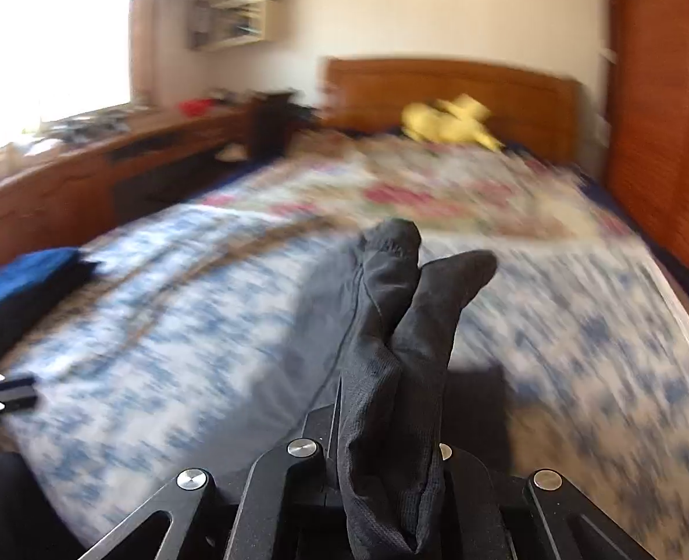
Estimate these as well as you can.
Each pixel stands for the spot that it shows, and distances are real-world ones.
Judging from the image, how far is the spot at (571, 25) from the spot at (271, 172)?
Straight line: 1.79m.
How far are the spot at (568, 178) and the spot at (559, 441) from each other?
Close to 1.39m.
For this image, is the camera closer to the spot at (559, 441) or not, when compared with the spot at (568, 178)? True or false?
true
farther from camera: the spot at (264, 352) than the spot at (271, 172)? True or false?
false
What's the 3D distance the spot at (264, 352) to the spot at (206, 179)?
Somewhere around 1.51m.
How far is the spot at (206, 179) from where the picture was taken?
Maybe 1.71m.
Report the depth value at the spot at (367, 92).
1.81m or so.
